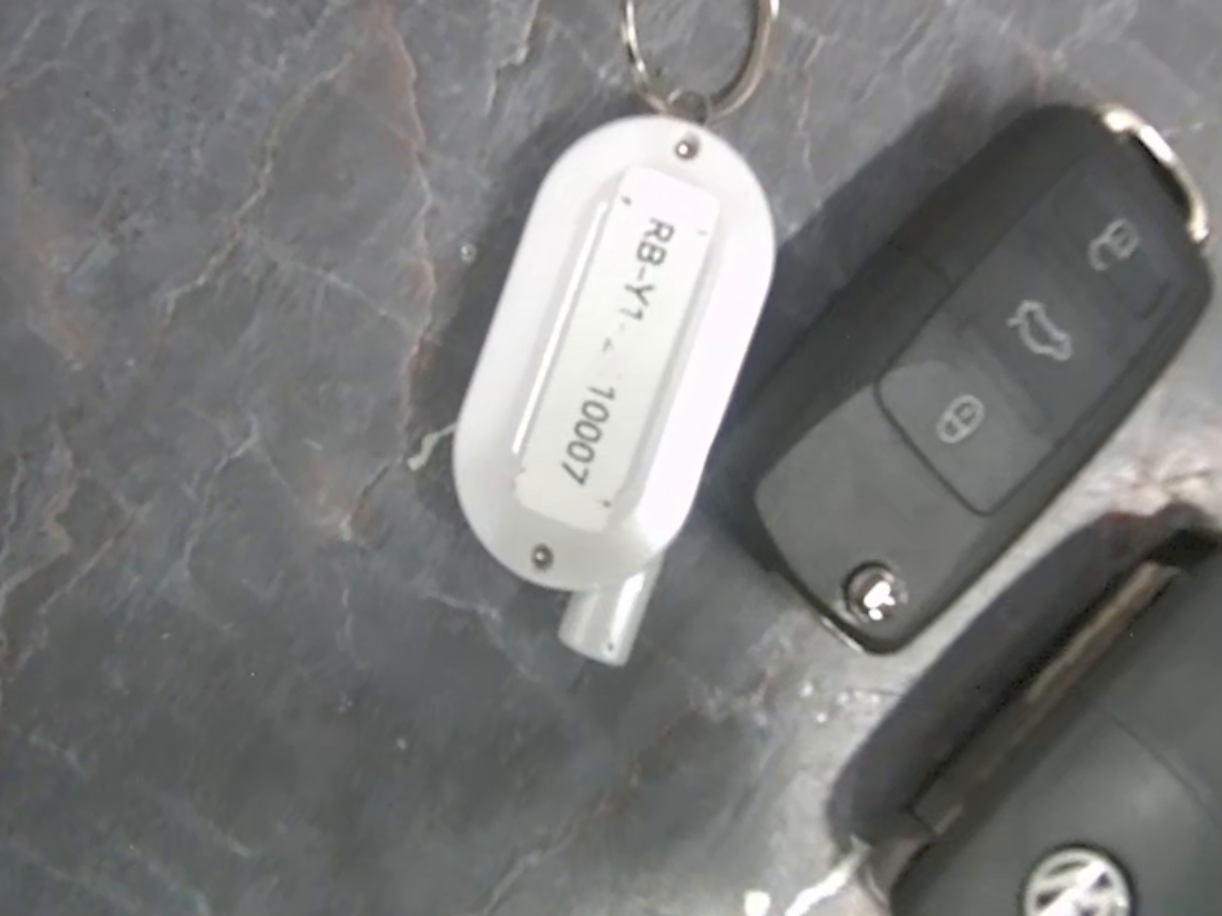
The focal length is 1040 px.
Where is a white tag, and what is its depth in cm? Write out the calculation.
Pixel: (609, 357)
Edge pixels: (528, 581), (696, 123)
Size in pixels = √((696 - 528)² + (581 - 123)²) = 488 px
Actual size ≈ 5.5 cm
Distance = focal length × actual size / size in pixels = 1040 × 5.5 / 488 = 11.7 cm
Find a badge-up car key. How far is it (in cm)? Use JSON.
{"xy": [1150, 774], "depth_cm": 12.1}
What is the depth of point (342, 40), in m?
0.133
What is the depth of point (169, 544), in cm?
13.2
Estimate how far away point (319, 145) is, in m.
0.133
